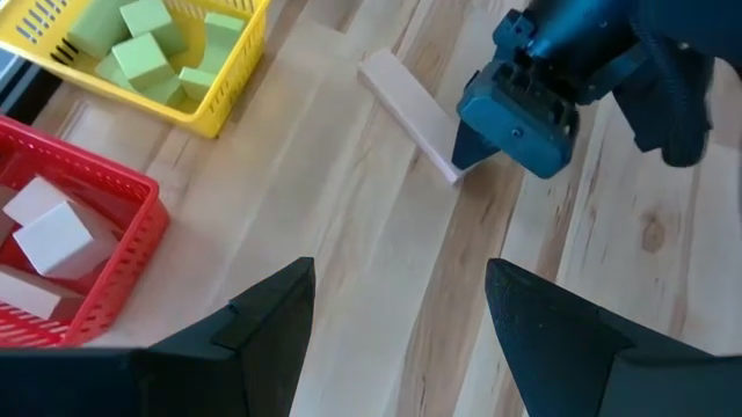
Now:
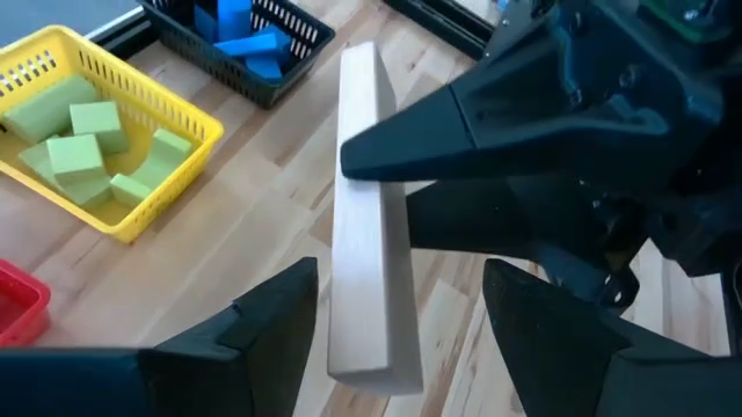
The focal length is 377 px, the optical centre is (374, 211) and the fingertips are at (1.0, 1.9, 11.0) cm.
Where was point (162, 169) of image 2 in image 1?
[222, 53]
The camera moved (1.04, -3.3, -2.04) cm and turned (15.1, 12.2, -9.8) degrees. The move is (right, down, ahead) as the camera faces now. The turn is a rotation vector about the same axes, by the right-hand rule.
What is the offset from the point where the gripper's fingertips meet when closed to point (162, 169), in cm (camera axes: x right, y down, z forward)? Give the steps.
In image 1: (222, 53)
Lens distortion: small
Without the rotation = (222, 53) rotated by (-15.1, -12.2, 9.8) degrees = (159, 120)
Parallax in y = 120 − 169 = -49 px
Pixels from centre = 120 − 211 = -91 px
Depth = (focal length × move down − pixels from centre × move ahead) / parallax = (377 × (-3.3) − (-91) × (-2.04)) / (-49) = (-1244.1 − 185.64) / (-49) = -1429.74 / (-49) = 29.2 cm
Right of the camera = (x − centre x) × depth / focal length = (162 − 374) × 29.2 / 377 = -16.4 cm
Down from the camera = (y − centre y) × depth / focal length = (169 − 211) × 29.2 / 377 = -3.3 cm
Offset = (right, down, depth) − fingertips = (-16.4, -3.3, 29.2) − (1.0, 1.9, 11.0) = (-17.4, -5.2, 18.2) cm
Between the fingers? no
